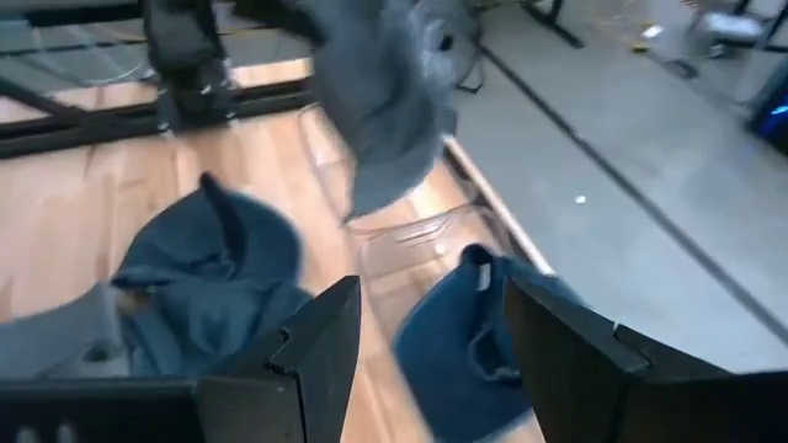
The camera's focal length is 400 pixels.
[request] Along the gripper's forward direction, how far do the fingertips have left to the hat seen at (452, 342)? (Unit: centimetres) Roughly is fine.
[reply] Roughly 26 cm ahead of the tips.
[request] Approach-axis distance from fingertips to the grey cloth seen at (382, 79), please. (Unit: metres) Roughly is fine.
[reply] 0.27 m along the approach axis.
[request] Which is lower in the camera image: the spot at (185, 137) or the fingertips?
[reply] The fingertips are lower in the camera image.
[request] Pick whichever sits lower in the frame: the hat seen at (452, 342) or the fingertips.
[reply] In the frame, the hat seen at (452, 342) appears lower than the fingertips.
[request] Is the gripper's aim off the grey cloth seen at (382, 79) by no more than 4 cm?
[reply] no
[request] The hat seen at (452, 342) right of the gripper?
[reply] yes
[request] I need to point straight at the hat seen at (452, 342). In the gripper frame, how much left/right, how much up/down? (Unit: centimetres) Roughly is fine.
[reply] You'd move 5 cm right and 22 cm down.
